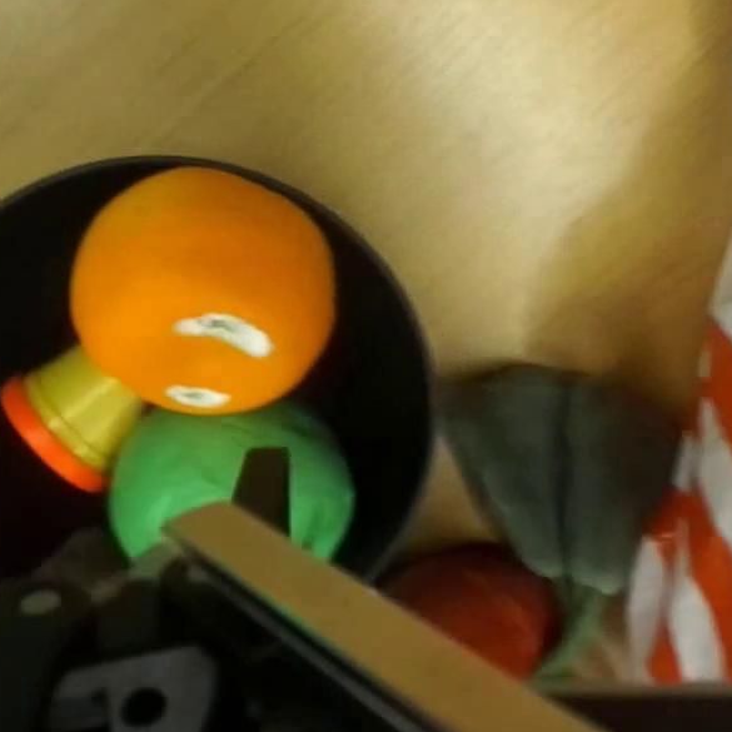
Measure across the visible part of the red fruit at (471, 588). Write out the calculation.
Physical size ~ 6.6 cm
Edges: (420, 553), (553, 644)
Size in the image = sqrt((553 - 420)**2 + (644 - 553)**2) = 161 px
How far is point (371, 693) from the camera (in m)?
0.084
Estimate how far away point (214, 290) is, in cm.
24.0
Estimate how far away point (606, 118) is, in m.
0.340
